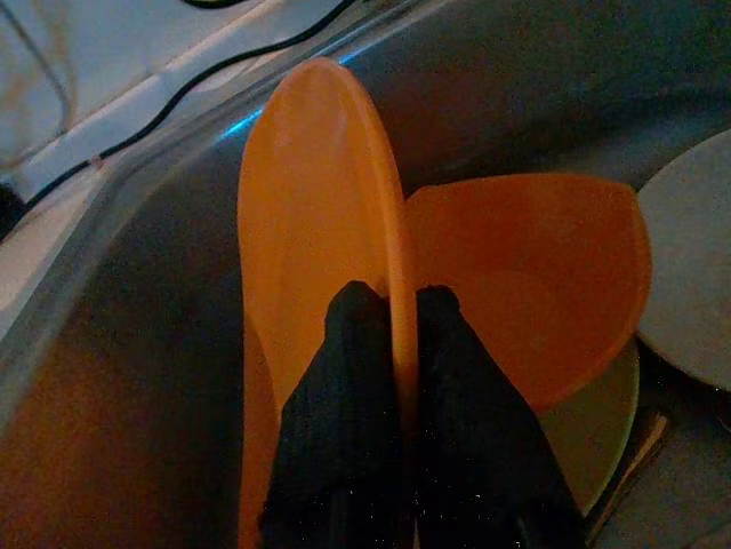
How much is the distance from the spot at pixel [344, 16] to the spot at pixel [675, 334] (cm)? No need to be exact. 31 centimetres.
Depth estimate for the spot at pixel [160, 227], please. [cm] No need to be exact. 32 centimetres.
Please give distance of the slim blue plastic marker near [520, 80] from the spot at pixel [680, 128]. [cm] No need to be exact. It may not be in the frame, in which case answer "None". None
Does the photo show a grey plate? Yes.
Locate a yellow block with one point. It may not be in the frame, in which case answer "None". None
